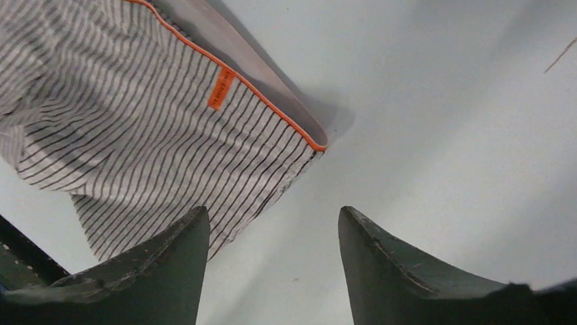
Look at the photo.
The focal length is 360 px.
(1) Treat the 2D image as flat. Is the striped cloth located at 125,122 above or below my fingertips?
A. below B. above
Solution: B
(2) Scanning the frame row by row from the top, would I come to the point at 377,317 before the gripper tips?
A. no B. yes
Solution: A
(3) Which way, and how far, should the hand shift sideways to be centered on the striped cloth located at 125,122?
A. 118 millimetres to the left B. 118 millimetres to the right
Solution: A
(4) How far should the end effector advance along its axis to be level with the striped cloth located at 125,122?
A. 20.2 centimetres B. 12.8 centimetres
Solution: B
